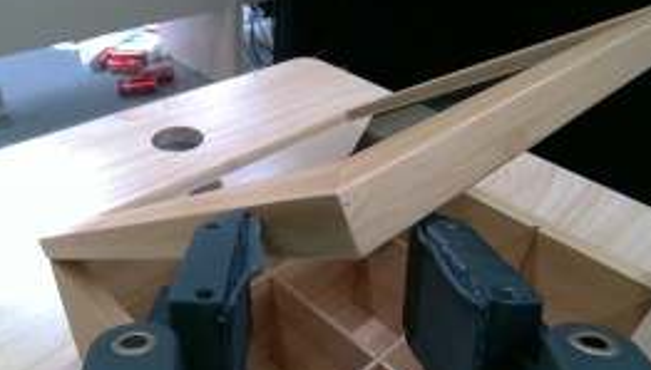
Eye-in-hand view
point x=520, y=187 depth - 48 cm
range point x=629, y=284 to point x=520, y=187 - 21 cm
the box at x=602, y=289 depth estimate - 30 cm
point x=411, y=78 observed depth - 154 cm
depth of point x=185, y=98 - 59 cm
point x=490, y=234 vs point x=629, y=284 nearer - point x=629, y=284
